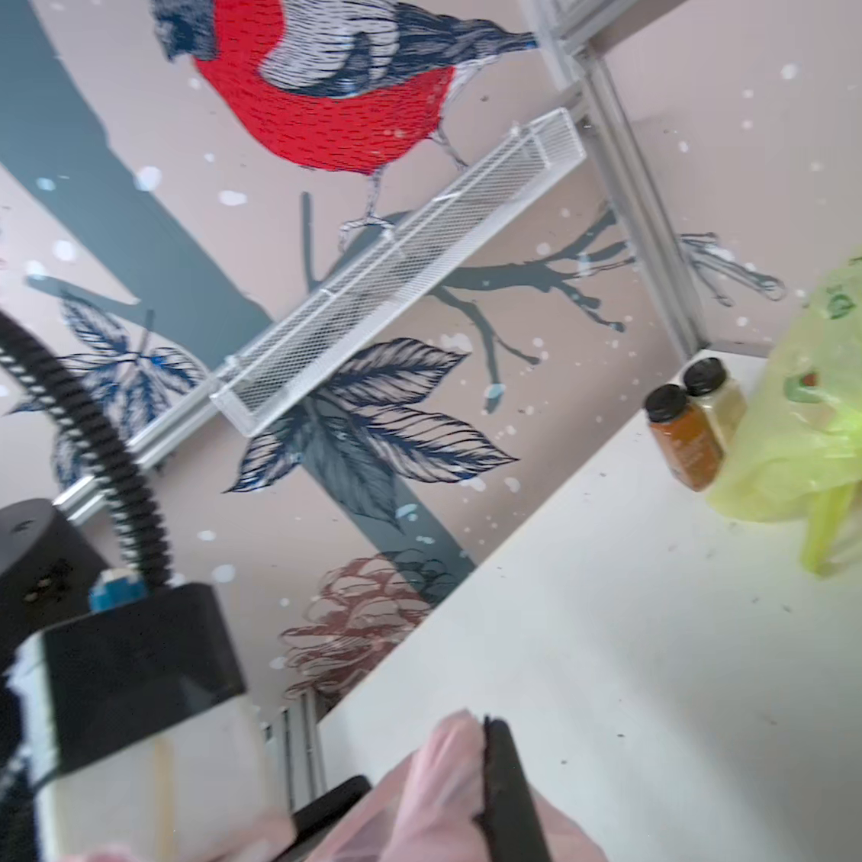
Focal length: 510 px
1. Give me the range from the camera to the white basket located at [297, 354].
Depth: 55.1 cm.
